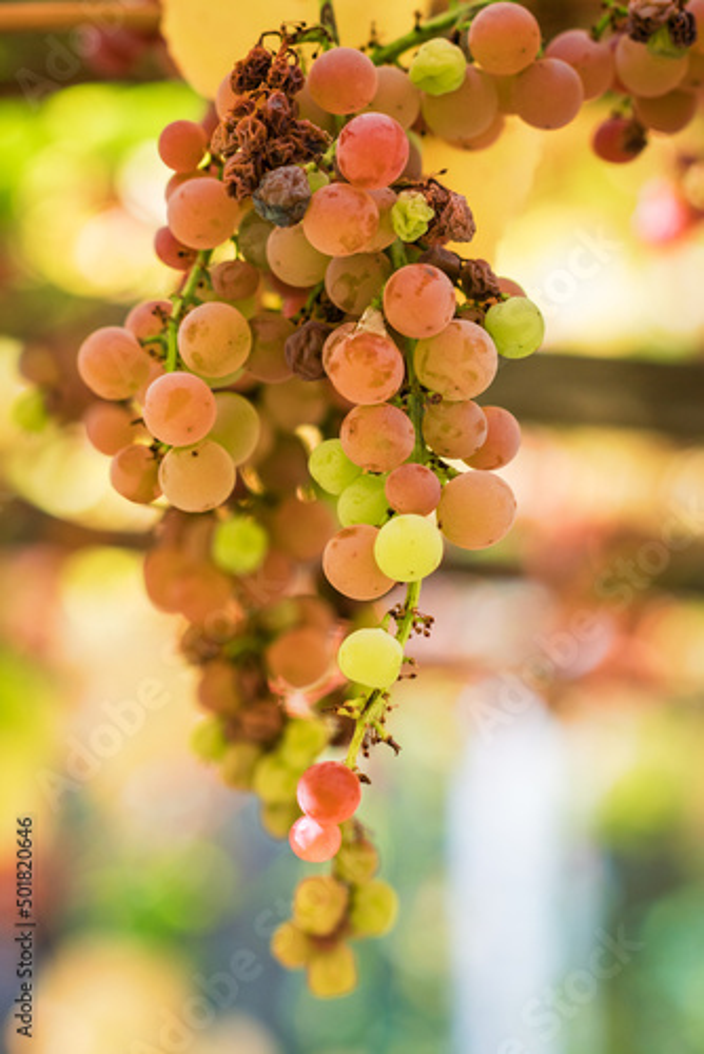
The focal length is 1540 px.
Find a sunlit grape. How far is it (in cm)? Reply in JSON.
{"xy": [477, 511], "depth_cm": 34.7}
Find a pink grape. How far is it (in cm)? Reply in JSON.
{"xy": [365, 367], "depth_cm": 33.6}
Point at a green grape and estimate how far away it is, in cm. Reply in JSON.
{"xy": [407, 549], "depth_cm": 32.7}
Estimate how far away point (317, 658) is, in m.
0.451
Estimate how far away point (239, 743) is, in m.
0.462
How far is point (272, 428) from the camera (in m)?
0.451
